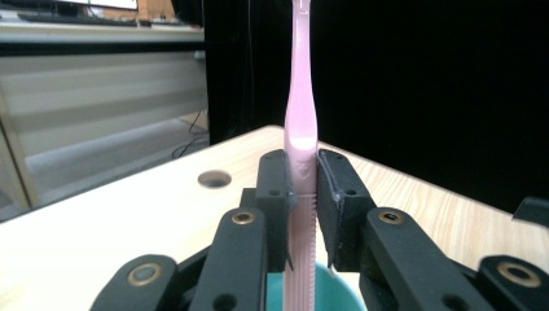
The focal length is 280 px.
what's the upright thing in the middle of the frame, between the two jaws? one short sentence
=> It's a pink toothbrush, with its ribbed handle pointing down.
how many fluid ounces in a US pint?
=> 16 fluid ounces
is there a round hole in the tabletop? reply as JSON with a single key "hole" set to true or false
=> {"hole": true}
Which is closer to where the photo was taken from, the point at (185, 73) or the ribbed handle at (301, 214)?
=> The ribbed handle at (301, 214), I think.
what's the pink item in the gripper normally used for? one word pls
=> Brushing
